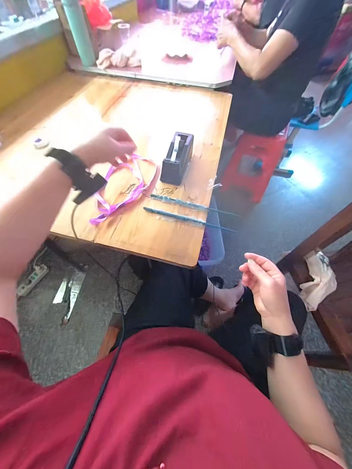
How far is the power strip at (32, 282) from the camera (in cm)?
106.1
